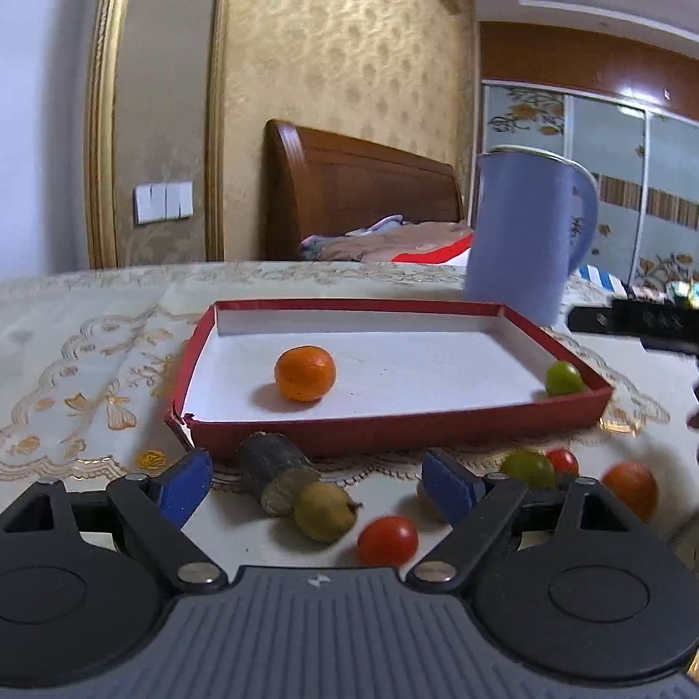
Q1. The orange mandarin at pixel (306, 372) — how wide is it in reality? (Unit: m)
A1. Best guess: 0.044 metres.

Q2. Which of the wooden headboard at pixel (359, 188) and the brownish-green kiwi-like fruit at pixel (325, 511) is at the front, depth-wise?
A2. The brownish-green kiwi-like fruit, by the look of it.

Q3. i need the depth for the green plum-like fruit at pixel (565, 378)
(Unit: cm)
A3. It's 28.7 centimetres away.

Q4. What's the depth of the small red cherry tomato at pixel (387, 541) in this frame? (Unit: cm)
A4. 16.1 centimetres.

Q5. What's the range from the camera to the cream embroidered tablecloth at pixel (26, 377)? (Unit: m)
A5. The depth is 0.295 metres.

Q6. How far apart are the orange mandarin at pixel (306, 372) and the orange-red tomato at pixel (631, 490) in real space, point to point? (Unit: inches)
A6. roughly 8.9 inches

